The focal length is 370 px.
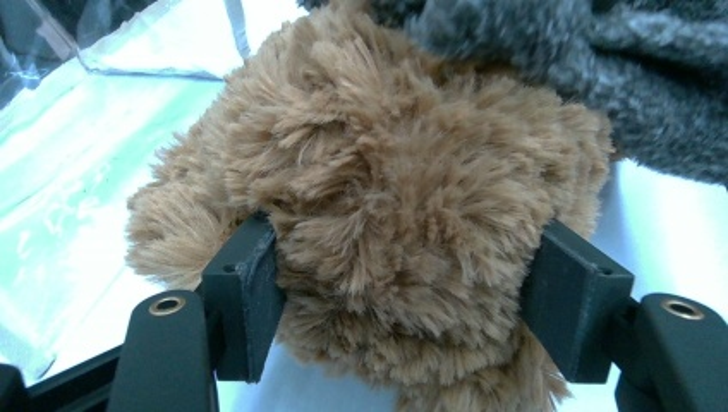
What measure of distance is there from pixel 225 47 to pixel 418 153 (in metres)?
0.34

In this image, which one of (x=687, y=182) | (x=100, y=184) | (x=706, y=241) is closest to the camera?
(x=706, y=241)

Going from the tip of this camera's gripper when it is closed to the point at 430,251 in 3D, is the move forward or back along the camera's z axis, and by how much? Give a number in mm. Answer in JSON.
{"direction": "back", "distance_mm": 37}

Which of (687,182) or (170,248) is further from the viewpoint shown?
(687,182)

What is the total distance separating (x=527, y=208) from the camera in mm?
76

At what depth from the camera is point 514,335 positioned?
0.09 meters

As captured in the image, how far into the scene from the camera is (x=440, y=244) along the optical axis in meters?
0.08

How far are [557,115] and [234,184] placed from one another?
7.3 centimetres

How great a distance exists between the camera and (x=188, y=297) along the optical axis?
0.213ft

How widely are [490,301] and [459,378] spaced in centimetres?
2.1

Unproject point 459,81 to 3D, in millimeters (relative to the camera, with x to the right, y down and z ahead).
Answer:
(20, -27, 80)

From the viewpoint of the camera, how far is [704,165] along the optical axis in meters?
0.11

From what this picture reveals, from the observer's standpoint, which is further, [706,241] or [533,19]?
[706,241]

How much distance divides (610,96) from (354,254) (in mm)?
68

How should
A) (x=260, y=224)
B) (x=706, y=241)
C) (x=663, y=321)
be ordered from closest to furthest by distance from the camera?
(x=663, y=321) < (x=260, y=224) < (x=706, y=241)

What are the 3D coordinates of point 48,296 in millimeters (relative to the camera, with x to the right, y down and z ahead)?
(-173, 49, 202)

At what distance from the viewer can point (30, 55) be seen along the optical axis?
1.031 ft

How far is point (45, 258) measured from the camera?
0.22m

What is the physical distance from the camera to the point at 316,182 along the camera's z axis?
7.8 centimetres

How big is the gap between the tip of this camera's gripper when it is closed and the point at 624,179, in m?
0.17

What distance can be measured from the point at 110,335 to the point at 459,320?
0.18 m

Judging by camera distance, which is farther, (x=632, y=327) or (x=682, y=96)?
(x=682, y=96)

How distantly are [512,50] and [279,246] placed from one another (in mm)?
65

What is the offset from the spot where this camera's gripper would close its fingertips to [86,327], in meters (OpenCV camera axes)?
(-0.151, 0.054, 0.075)

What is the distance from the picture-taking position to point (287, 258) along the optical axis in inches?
3.24

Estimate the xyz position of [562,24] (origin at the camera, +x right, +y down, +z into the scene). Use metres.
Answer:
(0.041, -0.037, 0.076)

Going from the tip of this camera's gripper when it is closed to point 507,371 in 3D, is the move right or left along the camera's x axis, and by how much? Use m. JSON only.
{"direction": "right", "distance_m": 0.025}
